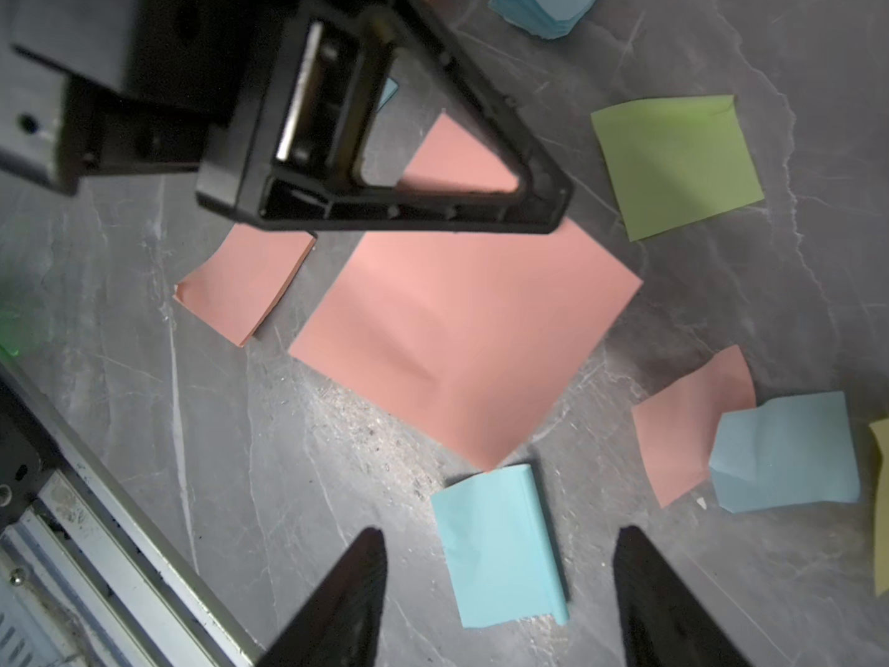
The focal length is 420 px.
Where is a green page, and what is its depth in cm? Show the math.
Pixel: (673, 144)
Opposite edges: (610, 177), (742, 136)
Span in pixels = sqrt((742 - 610)^2 + (177 - 136)^2) = 138 px
Real span: about 7.3 cm
Distance from the camera = focal length * real span / span in pixels = 420 * 7.3 / 138 = 22.2 cm
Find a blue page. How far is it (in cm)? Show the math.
Pixel: (503, 569)
Opposite edges: (448, 567), (549, 541)
Span in pixels = sqrt((549 - 448)^2 + (567 - 541)^2) = 104 px
Real span: about 5.9 cm
Distance from the camera = focal length * real span / span in pixels = 420 * 5.9 / 104 = 23.8 cm
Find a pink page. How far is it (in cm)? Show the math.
Pixel: (677, 419)
Opposite edges: (643, 461), (753, 390)
Span in pixels = sqrt((753 - 643)^2 + (461 - 390)^2) = 131 px
Real span: about 6.9 cm
Distance from the camera = focal length * real span / span in pixels = 420 * 6.9 / 131 = 22.1 cm
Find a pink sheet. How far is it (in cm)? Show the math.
Pixel: (457, 326)
Opposite edges: (361, 241), (570, 380)
Span in pixels = sqrt((570 - 361)^2 + (380 - 241)^2) = 251 px
Real span: about 7.5 cm
Distance from the camera = focal length * real span / span in pixels = 420 * 7.5 / 251 = 12.5 cm
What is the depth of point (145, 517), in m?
0.269
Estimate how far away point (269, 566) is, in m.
0.255
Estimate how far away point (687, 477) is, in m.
0.212
